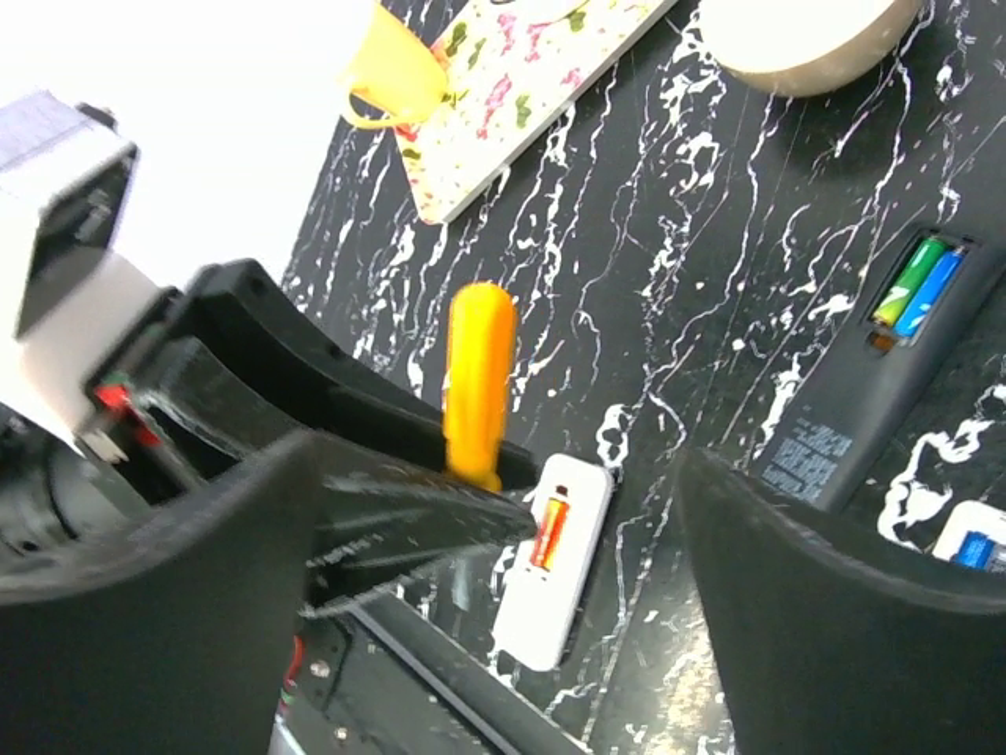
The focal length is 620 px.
### To put the green battery at x=931, y=250 on the opposite side of the white remote control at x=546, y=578 in the camera's view, should it be moved right or left?
left

### If the green battery at x=931, y=250 tows the white remote control behind it, which way is the pair heading in the image, right or left?
right

